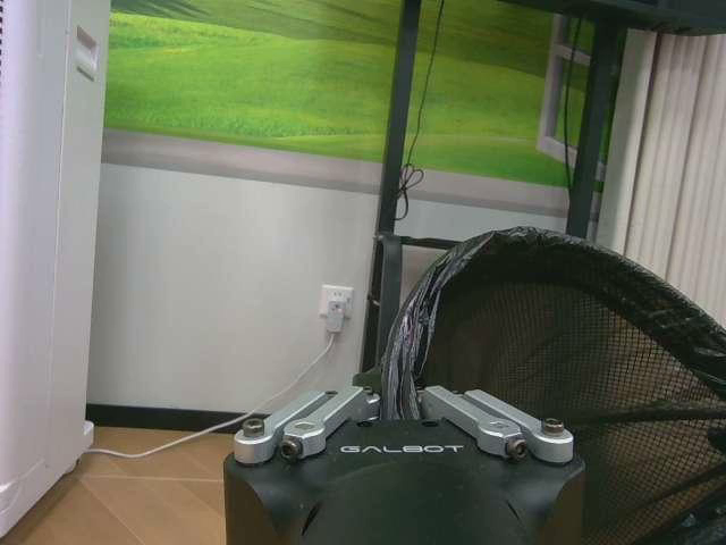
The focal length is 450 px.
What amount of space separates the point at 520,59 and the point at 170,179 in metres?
0.99

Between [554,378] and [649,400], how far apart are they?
0.05 meters

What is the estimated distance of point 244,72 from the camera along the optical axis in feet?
3.73

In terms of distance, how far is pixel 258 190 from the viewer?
1.17 metres

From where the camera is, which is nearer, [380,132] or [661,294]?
[661,294]

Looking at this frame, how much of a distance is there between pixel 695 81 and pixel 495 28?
53.1 cm

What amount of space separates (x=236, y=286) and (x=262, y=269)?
0.271ft

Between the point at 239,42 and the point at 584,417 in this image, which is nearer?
the point at 584,417

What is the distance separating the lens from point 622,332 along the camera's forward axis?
0.27m

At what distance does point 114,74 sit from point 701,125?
59.27 inches

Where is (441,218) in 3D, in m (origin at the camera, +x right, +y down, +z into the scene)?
(0.216, -0.168, 1.241)

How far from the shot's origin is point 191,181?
3.765 feet

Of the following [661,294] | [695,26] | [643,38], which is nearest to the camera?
[661,294]

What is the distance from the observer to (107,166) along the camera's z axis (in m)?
1.12

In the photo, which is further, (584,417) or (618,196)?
(618,196)

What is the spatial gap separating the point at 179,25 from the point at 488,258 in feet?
3.85

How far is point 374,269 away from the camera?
1.09 m

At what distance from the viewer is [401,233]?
1.23m

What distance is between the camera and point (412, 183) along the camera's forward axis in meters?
1.22

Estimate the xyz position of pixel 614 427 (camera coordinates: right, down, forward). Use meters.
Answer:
(0.149, 0.089, 0.264)

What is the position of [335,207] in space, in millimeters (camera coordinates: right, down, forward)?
(-78, -192, 1200)

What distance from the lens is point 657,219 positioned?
1.16 meters

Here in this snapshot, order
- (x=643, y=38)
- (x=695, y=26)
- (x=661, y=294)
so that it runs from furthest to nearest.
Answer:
(x=643, y=38) → (x=695, y=26) → (x=661, y=294)
